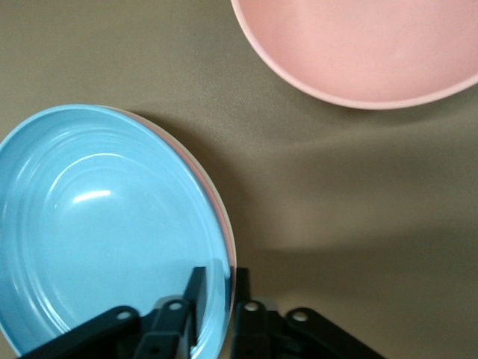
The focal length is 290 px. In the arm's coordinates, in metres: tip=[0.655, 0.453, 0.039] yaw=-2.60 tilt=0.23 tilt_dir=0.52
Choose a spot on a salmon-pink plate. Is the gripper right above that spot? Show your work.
Salmon-pink plate: pixel (369, 54)
Where the gripper would land: (223, 282)
Error right in the image ≈ 0.079 m
Error up in the image ≈ 0.128 m
Image right, in the arm's axes = (cos(yaw), sin(yaw)) = (cos(-2.60), sin(-2.60)) = (-0.857, -0.516)
Image up, in the arm's axes = (-sin(yaw), cos(yaw)) = (0.516, -0.857)
Move = error right × image right + error up × image up = 0.079 × (-0.857, -0.516) + 0.128 × (0.516, -0.857) = (-0.002, -0.150) m
Goal = tip + move = (0.655, 0.453) + (-0.002, -0.150) = (0.653, 0.303) m
Length of the move = √((-0.002)² + (-0.150)²) = 0.150 m
Lined up (within 0.02 m)? 0.150 ≥ 0.02, so no
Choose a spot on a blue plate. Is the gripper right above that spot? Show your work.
Blue plate: pixel (110, 221)
Where the gripper would land: (223, 282)
Error right in the image ≈ -0.085 m
Error up in the image ≈ 0.029 m
Image right, in the arm's axes = (cos(yaw), sin(yaw)) = (cos(-2.60), sin(-2.60)) = (-0.857, -0.516)
Image up, in the arm's axes = (-sin(yaw), cos(yaw)) = (0.516, -0.857)
Move = error right × image right + error up × image up = -0.085 × (-0.857, -0.516) + 0.029 × (0.516, -0.857) = (0.088, 0.019) m
Goal = tip + move = (0.655, 0.453) + (0.088, 0.019) = (0.743, 0.472) m
Length of the move = √(0.088² + 0.019²) = 0.090 m
Lined up (within 0.02 m)? 0.090 ≥ 0.02, so no
